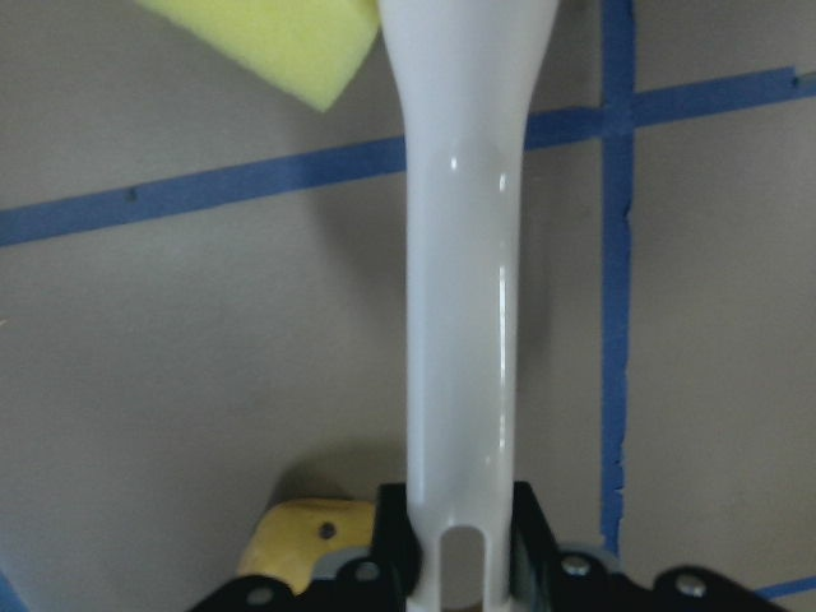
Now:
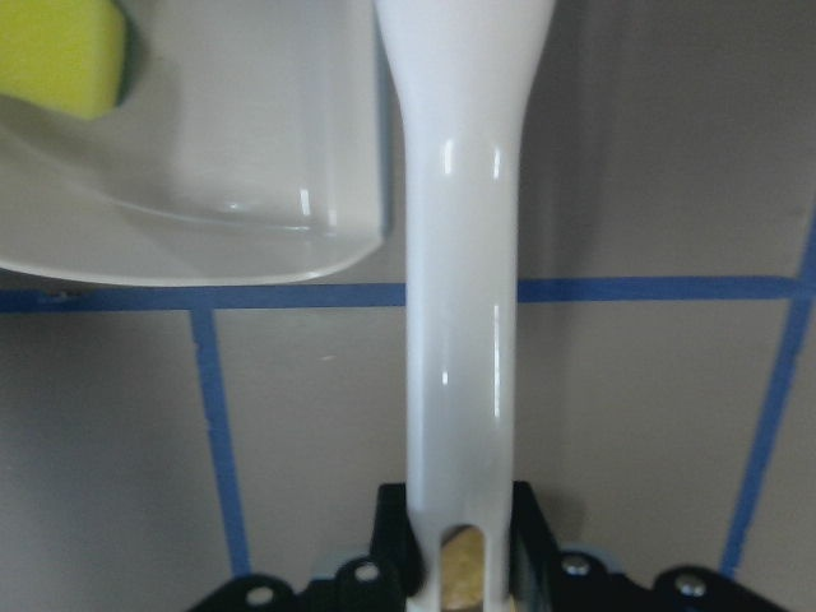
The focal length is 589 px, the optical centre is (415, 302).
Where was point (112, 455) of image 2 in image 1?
out of view
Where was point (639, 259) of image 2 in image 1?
[386, 113]
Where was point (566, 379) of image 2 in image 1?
[340, 298]
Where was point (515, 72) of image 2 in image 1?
moved
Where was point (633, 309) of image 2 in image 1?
[398, 186]
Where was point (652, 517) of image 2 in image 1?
hidden
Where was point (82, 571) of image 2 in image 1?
out of view
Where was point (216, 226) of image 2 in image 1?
out of view
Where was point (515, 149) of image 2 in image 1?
moved
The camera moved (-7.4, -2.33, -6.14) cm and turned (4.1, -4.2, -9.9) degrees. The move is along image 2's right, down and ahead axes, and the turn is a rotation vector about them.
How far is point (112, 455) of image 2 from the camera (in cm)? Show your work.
Match in image 1: out of view, so can't triangulate
Estimated depth ≈ 26.6 cm
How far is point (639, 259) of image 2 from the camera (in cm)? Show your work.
Match in image 1: (386, 113)
Lens distortion: small
Without the rotation = (386, 113) rotated by (-4.1, 4.2, 9.9) degrees = (458, 160)
Disparity in x = 458 − 639 = -181 px
Pixels from centre = 458 − 415 = 43 px
Depth = (focal length × move right − pixels from centre × move ahead) / disparity = (589 × (-7.4) − 43 × (-6.14)) / (-181) = (-4358.6 − (-264.02)) / (-181) = -4094.58 / (-181) = 22.6 cm
